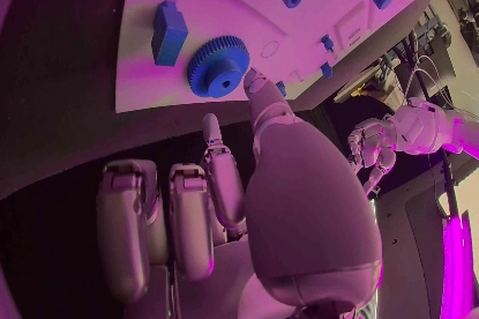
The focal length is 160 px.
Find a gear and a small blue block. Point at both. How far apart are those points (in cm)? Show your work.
Gear: at (218, 66), depth ≈ 11.9 cm
Small blue block: at (170, 30), depth ≈ 6.0 cm
Gap across the image ≈ 1.5 cm
Depth gap = 11.9 - 6.0 = 5.9 cm
Total distance = √(gap across the image² + depth gap²) = √(1.5² + 5.9²) = 6.1 cm
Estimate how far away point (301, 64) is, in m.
0.235
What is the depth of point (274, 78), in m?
0.229
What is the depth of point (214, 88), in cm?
13.0
